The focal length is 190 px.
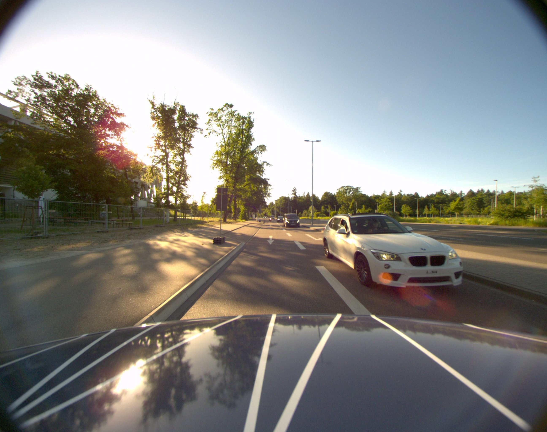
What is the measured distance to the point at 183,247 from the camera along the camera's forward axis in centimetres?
949

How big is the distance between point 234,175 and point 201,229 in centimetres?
1704

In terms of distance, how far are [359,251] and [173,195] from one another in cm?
3024

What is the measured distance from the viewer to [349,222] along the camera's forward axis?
5829mm

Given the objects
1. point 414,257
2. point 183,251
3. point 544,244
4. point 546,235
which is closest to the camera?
point 414,257

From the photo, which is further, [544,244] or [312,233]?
[312,233]

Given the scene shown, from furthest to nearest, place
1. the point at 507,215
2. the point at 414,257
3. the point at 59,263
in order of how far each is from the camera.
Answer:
the point at 507,215
the point at 59,263
the point at 414,257

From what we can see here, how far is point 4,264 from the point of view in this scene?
5748 mm

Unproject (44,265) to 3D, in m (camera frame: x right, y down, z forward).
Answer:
(-6.94, 1.42, 5.80)

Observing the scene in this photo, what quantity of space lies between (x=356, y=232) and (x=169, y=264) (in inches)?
249

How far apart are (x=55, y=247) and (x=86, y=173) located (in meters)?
22.3

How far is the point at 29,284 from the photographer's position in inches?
167

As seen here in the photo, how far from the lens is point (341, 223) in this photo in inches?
234

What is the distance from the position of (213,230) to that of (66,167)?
1980 centimetres

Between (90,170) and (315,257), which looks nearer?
(315,257)

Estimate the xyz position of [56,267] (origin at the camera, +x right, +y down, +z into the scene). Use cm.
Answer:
(-637, 144, 561)

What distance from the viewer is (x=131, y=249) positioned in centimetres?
866

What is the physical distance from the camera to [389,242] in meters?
4.68

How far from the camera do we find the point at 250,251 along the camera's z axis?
9.56 m

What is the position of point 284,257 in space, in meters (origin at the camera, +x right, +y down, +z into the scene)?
(0.40, 1.60, 7.90)

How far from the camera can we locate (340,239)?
548cm

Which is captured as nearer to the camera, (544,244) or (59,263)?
(59,263)

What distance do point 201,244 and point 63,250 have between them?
5.33m
